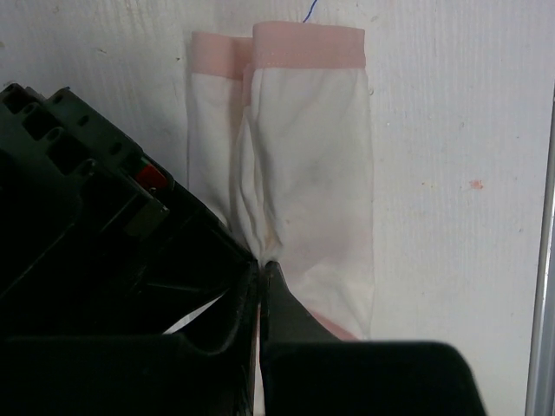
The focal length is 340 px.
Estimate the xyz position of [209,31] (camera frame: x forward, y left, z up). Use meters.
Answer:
(0.147, 0.032, 0.078)

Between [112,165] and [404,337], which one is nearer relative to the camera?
[112,165]

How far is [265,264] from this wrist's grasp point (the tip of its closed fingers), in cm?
0.9

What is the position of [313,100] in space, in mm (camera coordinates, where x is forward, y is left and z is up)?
(154, -14, 51)

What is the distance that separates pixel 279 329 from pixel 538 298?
0.223 meters

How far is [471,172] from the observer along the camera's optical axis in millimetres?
190

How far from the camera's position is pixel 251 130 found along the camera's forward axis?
0.493 ft

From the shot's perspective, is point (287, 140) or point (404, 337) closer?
point (287, 140)

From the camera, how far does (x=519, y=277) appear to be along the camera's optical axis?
21.4 centimetres

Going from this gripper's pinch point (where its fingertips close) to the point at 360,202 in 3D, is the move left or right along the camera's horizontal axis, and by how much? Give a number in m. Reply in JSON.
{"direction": "right", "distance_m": 0.048}

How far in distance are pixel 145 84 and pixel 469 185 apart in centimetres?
17.7

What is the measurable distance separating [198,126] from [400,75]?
0.337 feet

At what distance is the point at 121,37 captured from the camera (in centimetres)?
14.1

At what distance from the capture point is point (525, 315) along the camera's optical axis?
0.223 meters

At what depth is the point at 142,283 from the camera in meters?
0.085

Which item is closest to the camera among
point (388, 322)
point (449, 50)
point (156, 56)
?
point (156, 56)

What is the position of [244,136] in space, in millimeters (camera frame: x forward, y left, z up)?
(151, 17, 33)

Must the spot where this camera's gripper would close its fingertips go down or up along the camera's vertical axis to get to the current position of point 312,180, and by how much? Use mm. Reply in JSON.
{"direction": "up", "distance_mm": 39}

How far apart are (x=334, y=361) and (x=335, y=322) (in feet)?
0.496

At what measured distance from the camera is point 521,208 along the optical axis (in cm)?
20.2

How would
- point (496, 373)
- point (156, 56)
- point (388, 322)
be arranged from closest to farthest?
point (156, 56), point (388, 322), point (496, 373)

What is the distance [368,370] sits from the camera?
3.2 centimetres

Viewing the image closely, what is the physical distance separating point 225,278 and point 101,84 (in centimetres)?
9.9

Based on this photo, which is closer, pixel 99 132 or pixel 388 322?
pixel 99 132

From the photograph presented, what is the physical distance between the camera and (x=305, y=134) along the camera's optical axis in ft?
0.511

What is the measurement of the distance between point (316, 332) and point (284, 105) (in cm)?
10.4

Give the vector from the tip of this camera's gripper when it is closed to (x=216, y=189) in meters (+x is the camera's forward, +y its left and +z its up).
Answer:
(0.009, 0.023, 0.034)
